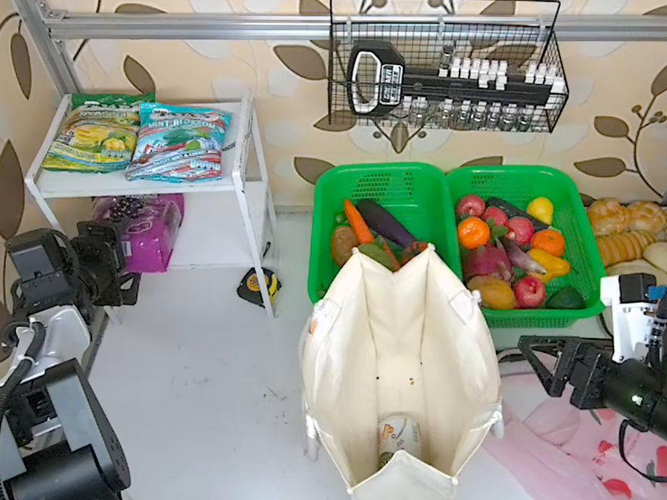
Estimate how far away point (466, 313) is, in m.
0.73
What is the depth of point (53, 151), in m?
0.82
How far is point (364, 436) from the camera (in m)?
0.86
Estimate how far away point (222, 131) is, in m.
0.85
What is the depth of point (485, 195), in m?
1.20
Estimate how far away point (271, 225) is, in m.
1.15
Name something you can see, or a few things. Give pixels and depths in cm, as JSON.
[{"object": "purple eggplant", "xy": [377, 216], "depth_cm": 116.0}]
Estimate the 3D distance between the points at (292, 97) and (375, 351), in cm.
48.6
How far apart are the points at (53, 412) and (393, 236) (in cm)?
74.9
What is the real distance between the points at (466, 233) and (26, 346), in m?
0.74
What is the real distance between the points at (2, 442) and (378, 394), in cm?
58.3
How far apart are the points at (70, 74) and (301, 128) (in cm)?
41.5
